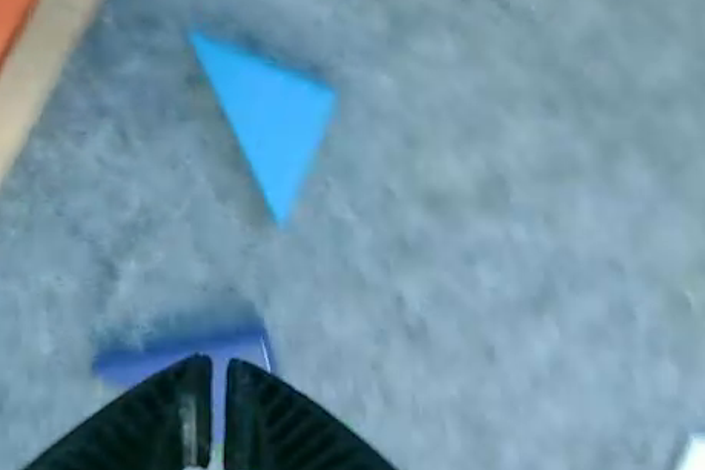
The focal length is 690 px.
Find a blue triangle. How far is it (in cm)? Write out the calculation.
Position in the image: (278, 109)
Opposite edges: (234, 129), (324, 86)
Span in the image = √((324 - 234)² + (129 - 86)²) = 100 px
True span ≈ 2.2 cm
Depth = focal length · true span / span in the image = 690 · 2.2 / 100 = 15.2 cm
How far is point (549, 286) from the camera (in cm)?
18.1
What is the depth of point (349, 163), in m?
0.170
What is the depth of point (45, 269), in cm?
18.3
